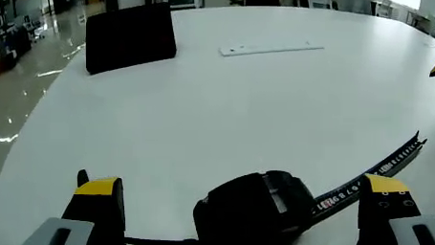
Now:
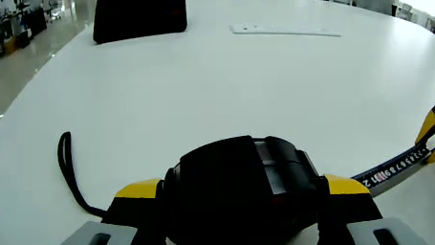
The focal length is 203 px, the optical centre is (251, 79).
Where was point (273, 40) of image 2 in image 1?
[262, 60]
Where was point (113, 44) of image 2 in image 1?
[106, 74]
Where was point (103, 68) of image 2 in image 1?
[103, 102]
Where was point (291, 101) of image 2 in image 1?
[285, 123]
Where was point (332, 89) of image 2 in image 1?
[321, 106]
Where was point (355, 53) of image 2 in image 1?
[339, 64]
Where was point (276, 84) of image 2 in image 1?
[270, 107]
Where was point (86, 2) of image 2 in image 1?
[68, 19]
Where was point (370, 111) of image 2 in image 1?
[357, 123]
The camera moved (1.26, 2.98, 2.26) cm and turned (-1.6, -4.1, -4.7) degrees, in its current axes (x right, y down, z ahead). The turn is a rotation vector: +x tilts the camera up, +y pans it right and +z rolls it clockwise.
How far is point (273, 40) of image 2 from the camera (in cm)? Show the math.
In image 1: (262, 60)
Lens distortion: small
Without the rotation = (262, 60) rotated by (1.6, 4.1, 4.7) degrees = (278, 56)
Parallax in y = 56 - 40 = 16 px
Pixels from centre = 56 - 79 = -23 px
Depth = (focal length * move down - pixels from centre * move ahead) / parallax = (203 * 2.98 - (-23) * 2.26) / 16 = (604.94 - (-51.98)) / 16 = 656.92 / 16 = 41.1 cm
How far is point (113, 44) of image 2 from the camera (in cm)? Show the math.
In image 1: (106, 74)
Lens distortion: too large to triangulate
Depth: about 34.2 cm
